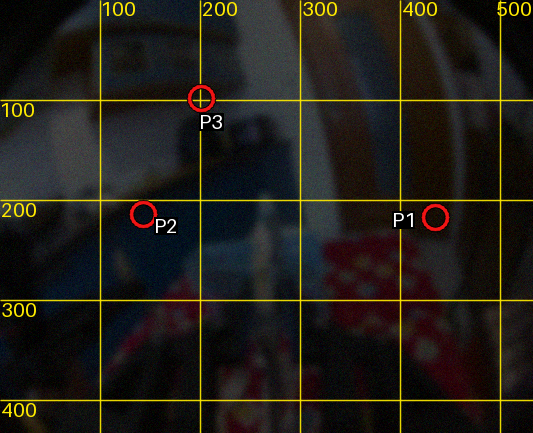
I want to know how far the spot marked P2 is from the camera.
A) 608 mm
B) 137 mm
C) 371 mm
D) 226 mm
A
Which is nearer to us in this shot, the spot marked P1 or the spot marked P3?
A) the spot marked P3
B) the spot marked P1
B
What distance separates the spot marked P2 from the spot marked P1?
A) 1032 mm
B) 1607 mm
B
